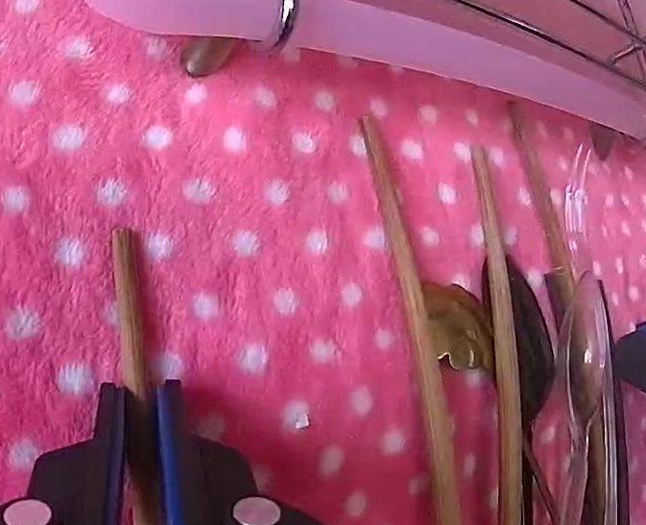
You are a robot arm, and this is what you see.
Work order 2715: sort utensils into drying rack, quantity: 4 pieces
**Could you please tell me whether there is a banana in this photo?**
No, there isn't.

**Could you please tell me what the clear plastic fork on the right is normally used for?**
It is normally used for picking up food and eating it.

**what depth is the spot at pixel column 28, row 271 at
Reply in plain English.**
I'd estimate 4.5 inches.

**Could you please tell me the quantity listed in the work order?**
4 pieces

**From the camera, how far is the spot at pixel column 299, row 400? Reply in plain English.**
5.6 inches from the camera.

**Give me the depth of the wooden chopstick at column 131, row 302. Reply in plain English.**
About 4.9 inches.

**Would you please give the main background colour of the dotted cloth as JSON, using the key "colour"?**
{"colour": "pink"}

